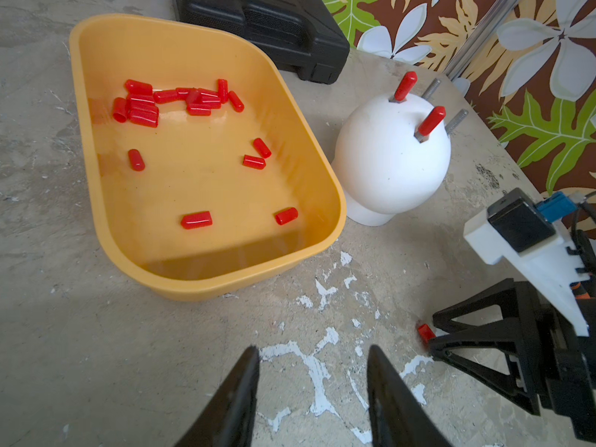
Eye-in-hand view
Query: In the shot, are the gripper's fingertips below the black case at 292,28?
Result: Yes.
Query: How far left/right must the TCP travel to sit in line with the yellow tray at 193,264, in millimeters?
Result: About 97mm left, I think.
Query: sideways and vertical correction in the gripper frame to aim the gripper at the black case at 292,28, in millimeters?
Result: Go 33mm left and 154mm up.
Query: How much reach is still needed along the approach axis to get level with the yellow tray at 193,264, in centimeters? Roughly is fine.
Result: Approx. 10cm.
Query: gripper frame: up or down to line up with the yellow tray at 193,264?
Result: The gripper should go down.
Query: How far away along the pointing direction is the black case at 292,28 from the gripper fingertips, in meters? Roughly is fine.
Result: Around 0.37m forward.
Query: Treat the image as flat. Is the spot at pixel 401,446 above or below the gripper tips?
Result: The spot at pixel 401,446 appears below the gripper tips in the image.
